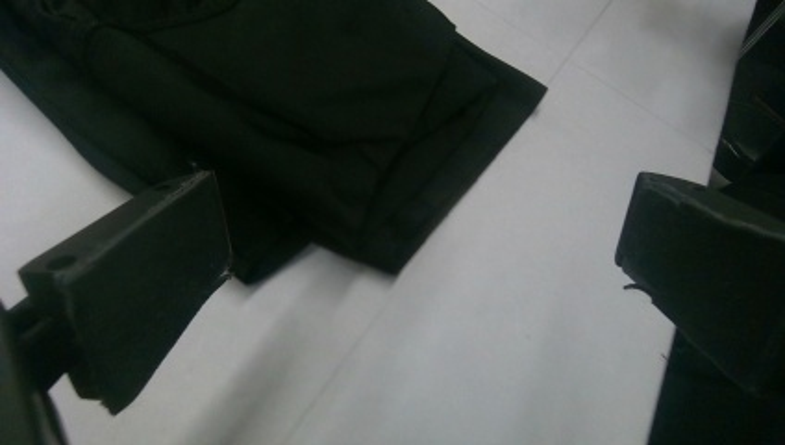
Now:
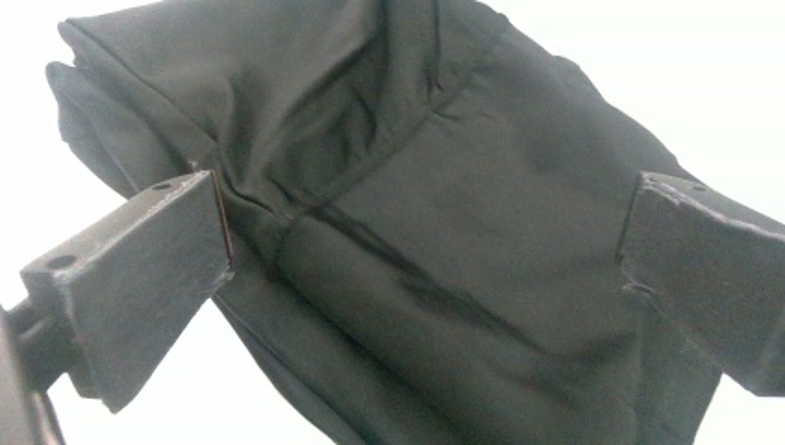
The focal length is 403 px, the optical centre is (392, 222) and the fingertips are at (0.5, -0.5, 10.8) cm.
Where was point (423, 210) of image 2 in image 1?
[240, 55]
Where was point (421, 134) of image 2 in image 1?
[241, 5]
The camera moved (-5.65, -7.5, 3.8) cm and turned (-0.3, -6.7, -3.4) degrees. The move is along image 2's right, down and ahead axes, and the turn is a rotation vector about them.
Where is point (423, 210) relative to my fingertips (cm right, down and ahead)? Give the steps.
In image 1: (240, 55)
Lens distortion: small
Corrected for the turn = (240, 55) rotated by (0.3, 6.7, 3.4) degrees = (301, 51)
Parallax in y = 51 - 210 = -159 px
Pixels from centre = 51 - 222 = -171 px
Depth = (focal length × move down - pixels from centre × move ahead) / parallax = (403 × (-7.5) - (-171) × 3.8) / (-159) = (-3022.5 - (-649.8)) / (-159) = -2372.7 / (-159) = 14.9 cm
Right of the camera = (x - centre x) × depth / focal length = (423 - 392) × 14.9 / 403 = 1.1 cm
Down from the camera = (y - centre y) × depth / focal length = (210 - 222) × 14.9 / 403 = -0.4 cm
From the fingertips = (right, down, depth) - fingertips = (1.1, -0.4, 14.9) - (0.5, -0.5, 10.8) = (0.6, 0.1, 4.1) cm
Between the fingers? no
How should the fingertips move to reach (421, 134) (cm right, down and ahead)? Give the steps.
In image 1: (241, 5)
Lens distortion: small
Corrected for the turn = (241, 5) rotated by (0.3, 6.7, 3.4) degrees = (305, 3)
Parallax in y = 3 - 134 = -131 px
Pixels from centre = 3 - 222 = -219 px
Depth = (focal length × move down - pixels from centre × move ahead) / parallax = (403 × (-7.5) - (-219) × 3.8) / (-131) = (-3022.5 - (-832.2)) / (-131) = -2190.3 / (-131) = 16.7 cm
Right of the camera = (x - centre x) × depth / focal length = (421 - 392) × 16.7 / 403 = 1.2 cm
Down from the camera = (y - centre y) × depth / focal length = (134 - 222) × 16.7 / 403 = -3.6 cm
From the fingertips = (right, down, depth) - fingertips = (1.2, -3.6, 16.7) - (0.5, -0.5, 10.8) = (0.7, -3.1, 5.9) cm
Between the fingers? no
